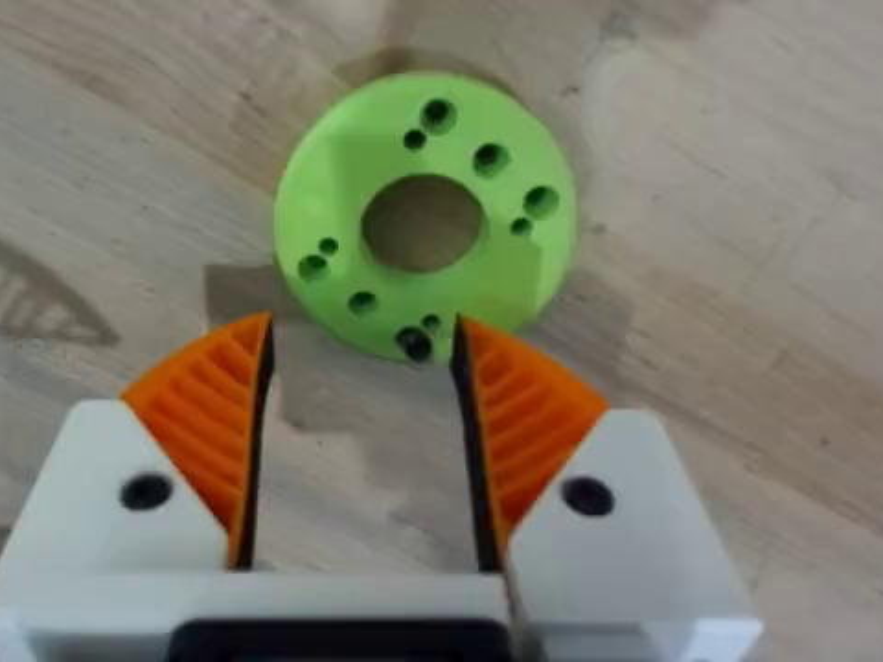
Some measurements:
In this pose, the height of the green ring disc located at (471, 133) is 0.021 meters.
